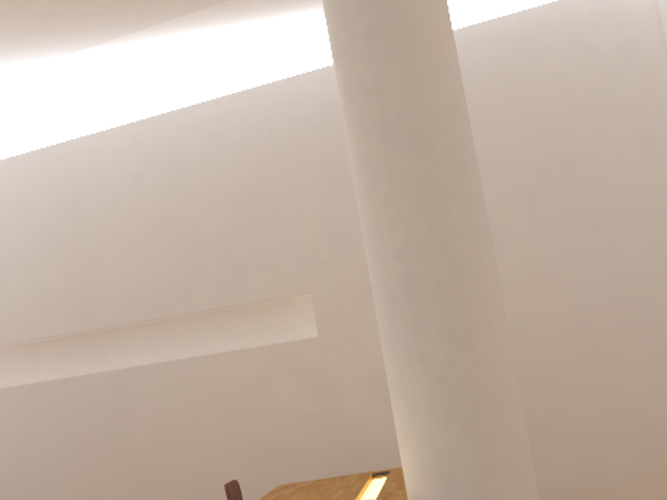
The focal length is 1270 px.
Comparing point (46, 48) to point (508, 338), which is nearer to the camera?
point (508, 338)

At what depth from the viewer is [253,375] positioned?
7.45m

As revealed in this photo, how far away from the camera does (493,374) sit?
13.7ft

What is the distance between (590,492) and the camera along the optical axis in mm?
7230

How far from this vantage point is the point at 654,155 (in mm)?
7368

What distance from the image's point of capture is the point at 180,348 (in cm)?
772

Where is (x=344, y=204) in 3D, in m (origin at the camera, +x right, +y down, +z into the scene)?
(0.06, -0.27, 7.49)

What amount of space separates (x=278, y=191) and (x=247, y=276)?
0.53m

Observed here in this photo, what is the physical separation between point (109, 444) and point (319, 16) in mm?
2816

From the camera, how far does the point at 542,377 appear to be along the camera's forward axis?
24.0ft

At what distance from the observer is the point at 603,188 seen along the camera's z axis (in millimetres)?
7376

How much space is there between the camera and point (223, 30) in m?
7.43

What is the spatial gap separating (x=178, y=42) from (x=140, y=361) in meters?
1.95

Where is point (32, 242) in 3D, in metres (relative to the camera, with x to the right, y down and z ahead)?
(-1.83, -0.05, 7.63)

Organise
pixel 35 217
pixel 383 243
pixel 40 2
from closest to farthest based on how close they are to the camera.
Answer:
pixel 383 243 → pixel 40 2 → pixel 35 217

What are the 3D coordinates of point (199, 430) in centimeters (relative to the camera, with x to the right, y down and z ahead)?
(-79, 106, 744)

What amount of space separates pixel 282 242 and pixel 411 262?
335 cm

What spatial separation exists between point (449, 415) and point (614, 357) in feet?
11.0

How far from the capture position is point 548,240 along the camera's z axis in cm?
737

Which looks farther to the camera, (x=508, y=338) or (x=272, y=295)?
(x=272, y=295)

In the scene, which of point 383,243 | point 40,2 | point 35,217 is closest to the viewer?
point 383,243

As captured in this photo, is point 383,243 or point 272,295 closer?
point 383,243

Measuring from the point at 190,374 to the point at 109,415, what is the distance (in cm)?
54
